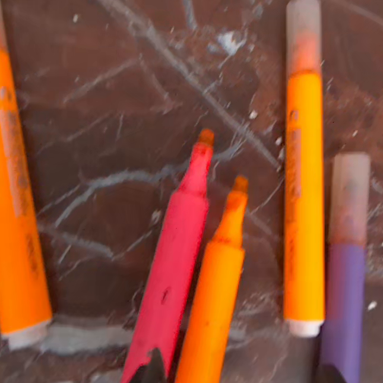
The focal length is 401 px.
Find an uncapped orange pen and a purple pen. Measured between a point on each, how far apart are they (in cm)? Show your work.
Uncapped orange pen: pixel (205, 330), depth ≈ 14.2 cm
Purple pen: pixel (345, 275), depth ≈ 15.5 cm
Offset in the image plane ≈ 5.5 cm
Depth offset = 15.5 - 14.2 = 1.3 cm
Distance = √(offset in the image plane² + depth offset²) = √(5.5² + 1.3²) = 5.7 cm
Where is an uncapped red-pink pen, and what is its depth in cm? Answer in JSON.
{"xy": [174, 256], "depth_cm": 14.5}
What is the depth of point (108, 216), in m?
0.154
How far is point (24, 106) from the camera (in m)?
0.155
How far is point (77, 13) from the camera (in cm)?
16.7
